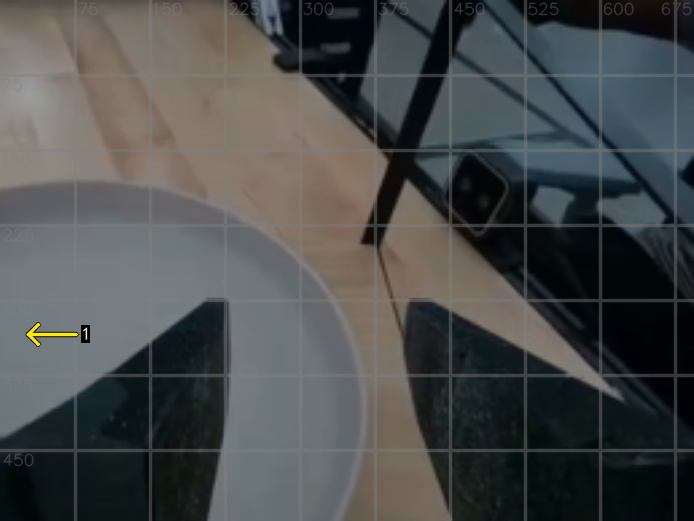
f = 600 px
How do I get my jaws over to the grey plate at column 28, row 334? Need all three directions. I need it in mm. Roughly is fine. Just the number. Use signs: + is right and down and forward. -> -116, 76, 130
